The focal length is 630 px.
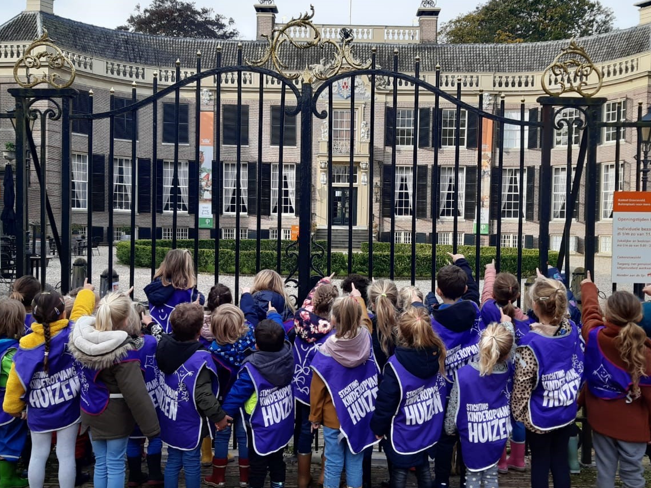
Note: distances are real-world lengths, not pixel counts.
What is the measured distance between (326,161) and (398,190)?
4.16 meters

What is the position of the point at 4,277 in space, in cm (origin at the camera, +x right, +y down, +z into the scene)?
(-578, 60, 1138)

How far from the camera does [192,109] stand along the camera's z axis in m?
24.8

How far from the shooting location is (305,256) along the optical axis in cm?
487

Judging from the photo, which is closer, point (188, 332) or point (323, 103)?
point (188, 332)

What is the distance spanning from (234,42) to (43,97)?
87.0ft

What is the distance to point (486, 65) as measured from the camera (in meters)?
29.8

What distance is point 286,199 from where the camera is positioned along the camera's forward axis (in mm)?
27911

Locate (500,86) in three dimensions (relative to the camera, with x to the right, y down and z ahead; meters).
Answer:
(6.94, -6.26, 25.17)

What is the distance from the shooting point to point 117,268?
16029 mm

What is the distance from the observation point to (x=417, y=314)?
3.50 metres

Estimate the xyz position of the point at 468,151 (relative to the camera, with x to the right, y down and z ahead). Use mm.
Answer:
(6055, -3897, 26819)

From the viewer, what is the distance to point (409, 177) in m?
27.9

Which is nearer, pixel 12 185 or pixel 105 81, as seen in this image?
pixel 12 185

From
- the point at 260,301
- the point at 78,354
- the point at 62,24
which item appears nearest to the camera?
the point at 78,354

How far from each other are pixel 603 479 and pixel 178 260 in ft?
9.94

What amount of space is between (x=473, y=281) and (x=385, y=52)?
88.4ft

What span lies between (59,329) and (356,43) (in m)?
28.6

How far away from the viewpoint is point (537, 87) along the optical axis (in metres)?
24.8

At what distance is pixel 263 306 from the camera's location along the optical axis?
4176 mm

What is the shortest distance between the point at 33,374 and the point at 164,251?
42.3 ft

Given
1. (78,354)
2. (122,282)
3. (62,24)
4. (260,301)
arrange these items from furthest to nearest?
1. (62,24)
2. (122,282)
3. (260,301)
4. (78,354)
